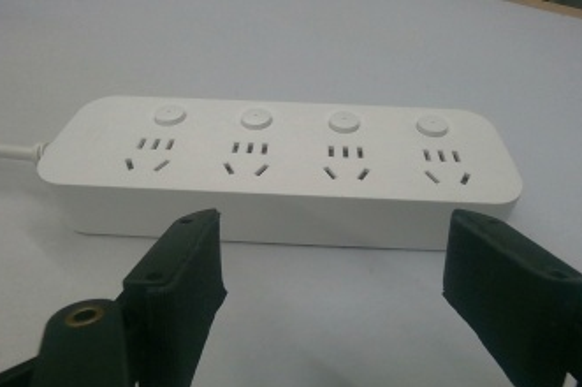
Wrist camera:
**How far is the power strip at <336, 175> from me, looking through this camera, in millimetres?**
154 millimetres

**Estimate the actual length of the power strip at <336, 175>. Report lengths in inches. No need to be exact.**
8 inches

